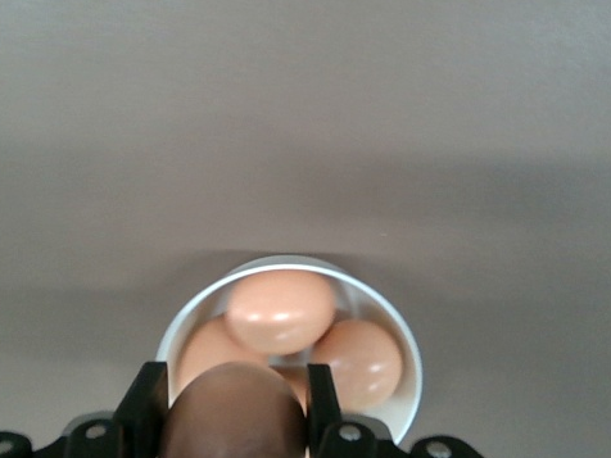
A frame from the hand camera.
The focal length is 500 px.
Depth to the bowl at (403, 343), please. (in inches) From where the picture was taken, the bowl at (403, 343) is about 9 inches away.
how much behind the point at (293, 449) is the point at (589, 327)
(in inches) Relative to the camera, the point at (589, 327) is deeper than the point at (293, 449) by 5 inches.
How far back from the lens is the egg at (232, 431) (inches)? The egg at (232, 431) lies at roughly 5 inches from the camera.
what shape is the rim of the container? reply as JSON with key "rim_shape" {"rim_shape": "round"}
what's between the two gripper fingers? A brown egg is between the gripper fingers.
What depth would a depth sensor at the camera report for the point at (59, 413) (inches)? The distance from the camera to the point at (59, 413) is 11 inches.
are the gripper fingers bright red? No, they're black.
